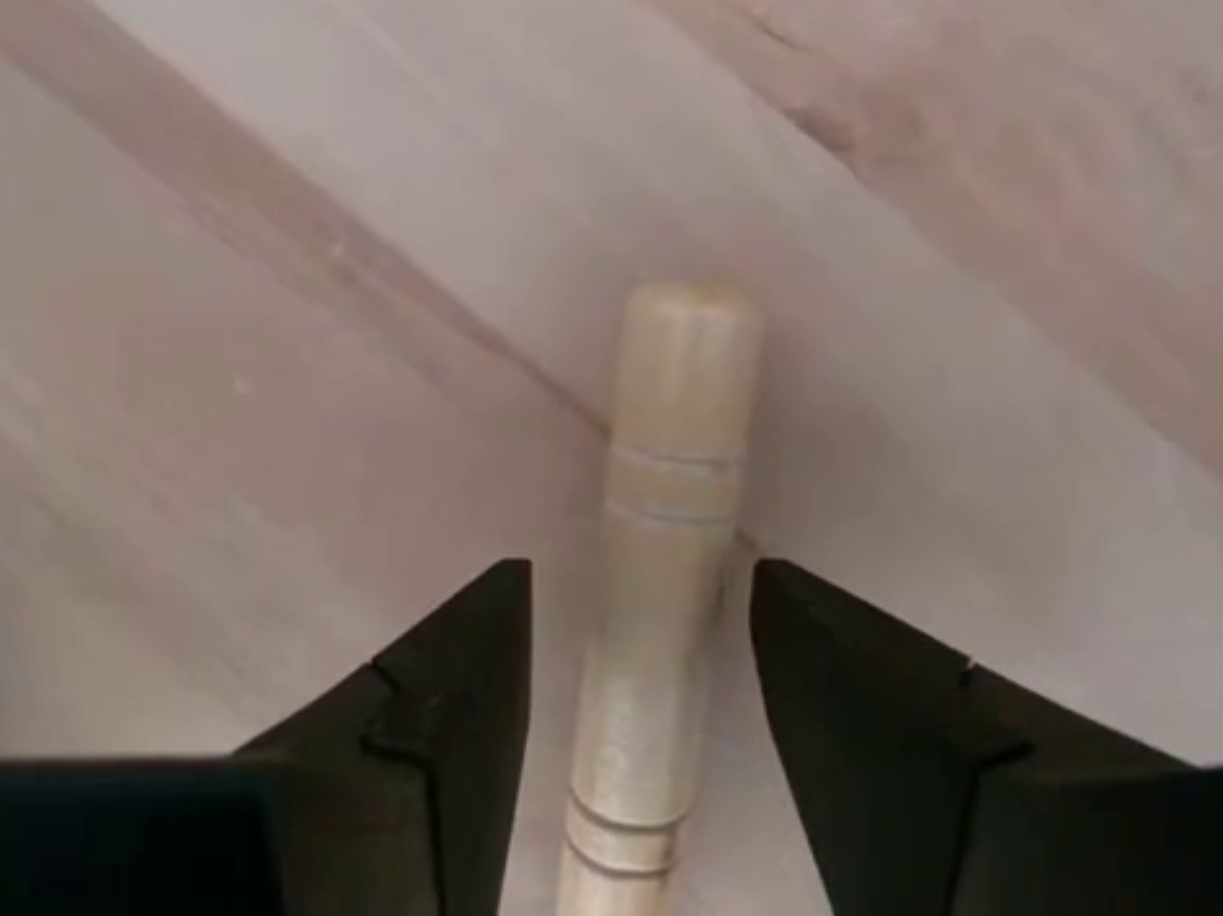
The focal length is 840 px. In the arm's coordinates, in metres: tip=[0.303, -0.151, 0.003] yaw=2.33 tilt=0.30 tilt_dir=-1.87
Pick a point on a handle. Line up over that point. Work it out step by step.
Handle: at (638, 594)
Spot straight below the gripper: (649, 605)
Error right in the image ~ -0.001 m
Error up in the image ~ 0.003 m
Image right, in the arm's axes = (cos(yaw), sin(yaw)) = (cos(2.33), sin(2.33)) = (-0.688, 0.725)
Image up, in the arm's axes = (-sin(yaw), cos(yaw)) = (-0.725, -0.688)
Move = error right * image right + error up * image up = -0.001 * (-0.688, 0.725) + 0.003 * (-0.725, -0.688) = (-0.001, -0.003) m
New position = tip + move = (0.303, -0.151) + (-0.001, -0.003) = (0.302, -0.154) m
Length of the move = sqrt((-0.001)**2 + (-0.003)**2) = 0.003 m
Already lined up (within 0.02 m)? 0.003 < 0.02, so yes
